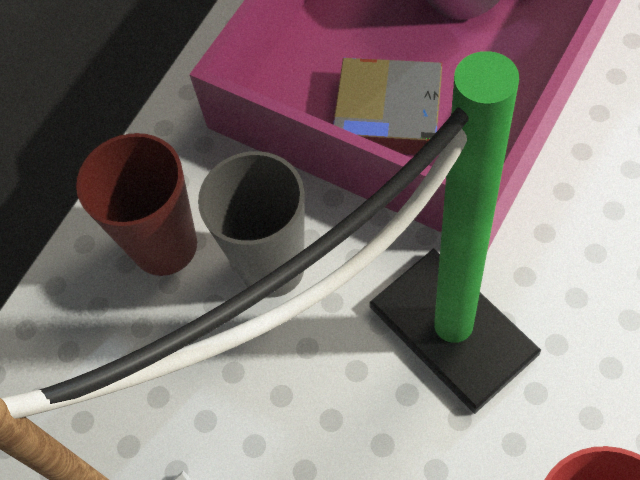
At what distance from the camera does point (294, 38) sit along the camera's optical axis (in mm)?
814

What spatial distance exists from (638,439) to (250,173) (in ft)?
1.078

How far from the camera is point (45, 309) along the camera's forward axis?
2.350ft

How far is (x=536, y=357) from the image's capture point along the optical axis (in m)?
0.663

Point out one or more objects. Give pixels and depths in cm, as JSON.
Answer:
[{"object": "box", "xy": [389, 101], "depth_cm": 74.4}]

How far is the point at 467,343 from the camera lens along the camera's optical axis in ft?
2.164

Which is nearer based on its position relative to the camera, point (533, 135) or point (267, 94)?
point (533, 135)

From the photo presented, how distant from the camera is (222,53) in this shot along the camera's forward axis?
2.393ft

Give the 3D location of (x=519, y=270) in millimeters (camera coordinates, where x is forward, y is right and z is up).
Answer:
(698, 153, -23)

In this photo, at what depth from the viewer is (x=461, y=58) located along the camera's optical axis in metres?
0.789

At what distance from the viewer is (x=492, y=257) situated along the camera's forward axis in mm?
705

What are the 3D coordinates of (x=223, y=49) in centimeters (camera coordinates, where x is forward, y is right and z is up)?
(72.8, -7.7, 15.2)

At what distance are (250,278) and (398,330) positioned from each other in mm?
115

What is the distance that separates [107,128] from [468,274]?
0.576 meters

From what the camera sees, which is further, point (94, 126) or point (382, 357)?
point (94, 126)

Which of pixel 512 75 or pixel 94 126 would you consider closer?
pixel 512 75

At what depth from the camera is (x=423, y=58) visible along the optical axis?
0.792 meters

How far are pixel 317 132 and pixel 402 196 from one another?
0.082 meters
